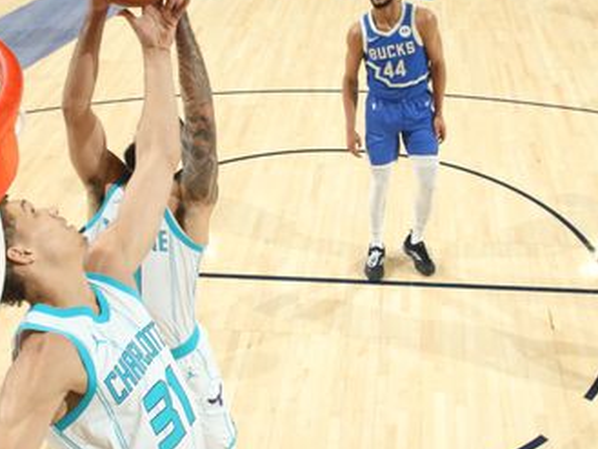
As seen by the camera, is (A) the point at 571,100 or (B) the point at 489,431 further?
(A) the point at 571,100

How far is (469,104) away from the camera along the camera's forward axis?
7221 millimetres

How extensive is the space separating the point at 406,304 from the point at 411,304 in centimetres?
3

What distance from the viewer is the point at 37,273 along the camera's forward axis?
1.93 metres

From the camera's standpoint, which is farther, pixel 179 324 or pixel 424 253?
pixel 424 253

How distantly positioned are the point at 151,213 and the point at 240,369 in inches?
88.9

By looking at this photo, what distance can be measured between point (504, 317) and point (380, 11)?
1702 mm

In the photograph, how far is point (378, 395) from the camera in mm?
4295

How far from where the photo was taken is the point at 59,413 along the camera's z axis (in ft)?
6.01

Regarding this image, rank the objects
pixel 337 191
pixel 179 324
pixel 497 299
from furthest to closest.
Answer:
pixel 337 191 → pixel 497 299 → pixel 179 324

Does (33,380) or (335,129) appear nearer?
(33,380)

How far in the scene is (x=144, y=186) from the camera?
7.70 feet

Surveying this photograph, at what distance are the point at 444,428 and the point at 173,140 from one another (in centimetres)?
224

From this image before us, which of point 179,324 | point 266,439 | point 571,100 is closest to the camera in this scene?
point 179,324

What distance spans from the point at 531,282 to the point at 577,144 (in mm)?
1847

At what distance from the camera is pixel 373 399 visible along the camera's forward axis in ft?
14.0

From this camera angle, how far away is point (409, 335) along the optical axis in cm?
471

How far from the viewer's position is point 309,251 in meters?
5.39

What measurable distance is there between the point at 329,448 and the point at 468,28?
581 centimetres

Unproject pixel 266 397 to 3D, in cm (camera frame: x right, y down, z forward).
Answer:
(-16, 81, 428)

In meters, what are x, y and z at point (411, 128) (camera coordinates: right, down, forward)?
(0.59, -0.51, 4.90)

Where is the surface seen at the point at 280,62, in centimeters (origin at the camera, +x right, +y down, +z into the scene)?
(-17, -142, 809)

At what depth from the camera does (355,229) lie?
5612mm
